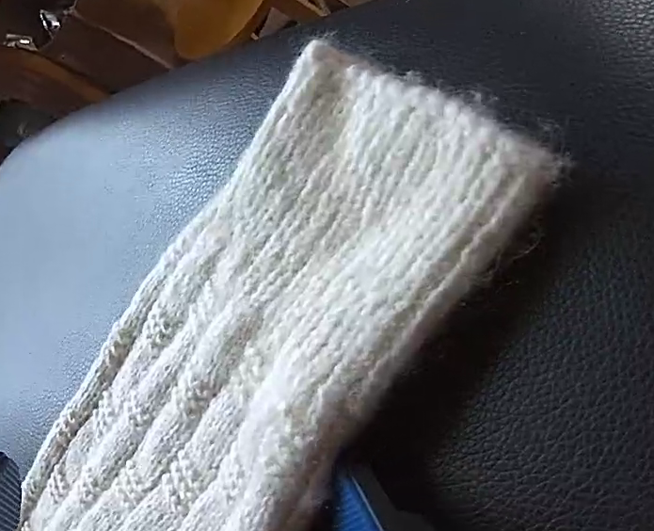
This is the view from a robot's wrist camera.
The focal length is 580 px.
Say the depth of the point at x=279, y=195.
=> 15.7 centimeters
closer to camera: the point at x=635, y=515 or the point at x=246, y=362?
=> the point at x=635, y=515
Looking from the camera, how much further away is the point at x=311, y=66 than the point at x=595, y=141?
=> 4.8 centimeters
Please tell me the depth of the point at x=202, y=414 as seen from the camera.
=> 15.0 centimeters
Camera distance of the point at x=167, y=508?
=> 14.6 centimeters
